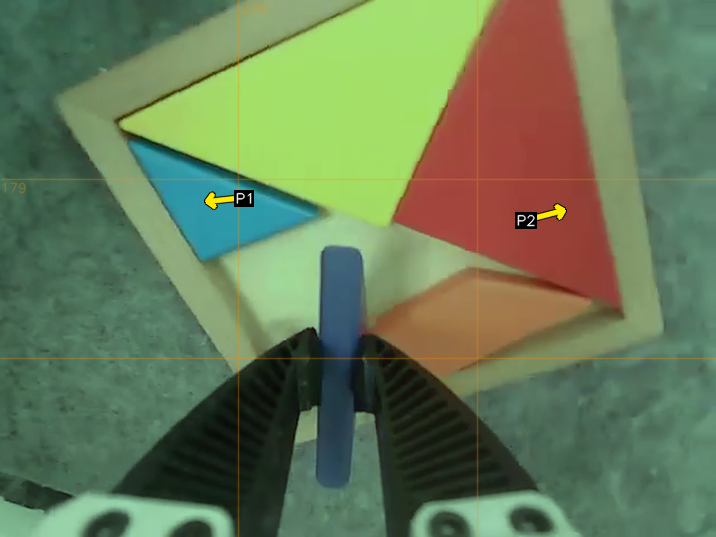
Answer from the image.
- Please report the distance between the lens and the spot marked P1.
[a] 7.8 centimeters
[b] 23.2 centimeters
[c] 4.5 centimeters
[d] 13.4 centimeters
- d
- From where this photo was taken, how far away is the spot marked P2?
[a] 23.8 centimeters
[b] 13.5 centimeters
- b
